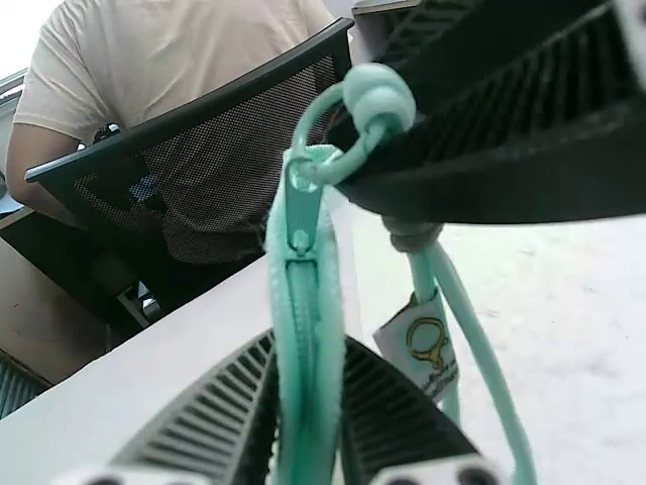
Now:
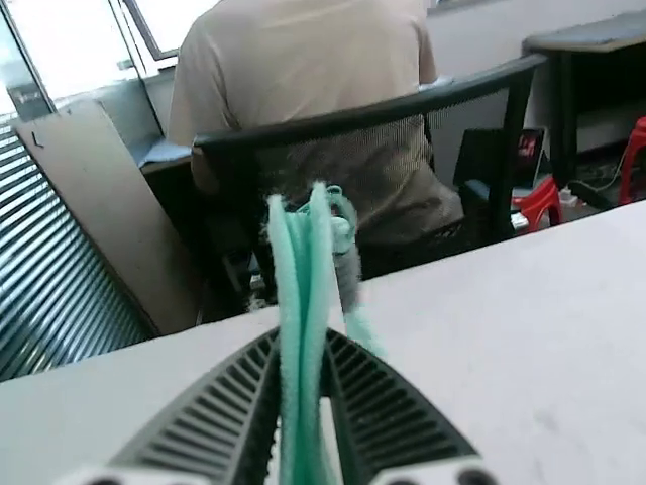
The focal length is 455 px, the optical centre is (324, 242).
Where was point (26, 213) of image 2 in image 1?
out of view
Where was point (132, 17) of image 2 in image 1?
out of view
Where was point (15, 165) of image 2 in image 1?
out of view
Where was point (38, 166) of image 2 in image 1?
out of view
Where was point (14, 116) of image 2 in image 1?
out of view
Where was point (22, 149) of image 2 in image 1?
out of view
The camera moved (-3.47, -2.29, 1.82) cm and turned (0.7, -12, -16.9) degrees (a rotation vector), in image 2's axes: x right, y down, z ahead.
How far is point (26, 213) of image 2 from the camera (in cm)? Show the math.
Match in image 1: out of view, so can't triangulate
Estimated depth ~ 97.8 cm
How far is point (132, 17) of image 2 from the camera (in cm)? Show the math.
Match in image 1: out of view, so can't triangulate
Estimated depth ~ 187.4 cm
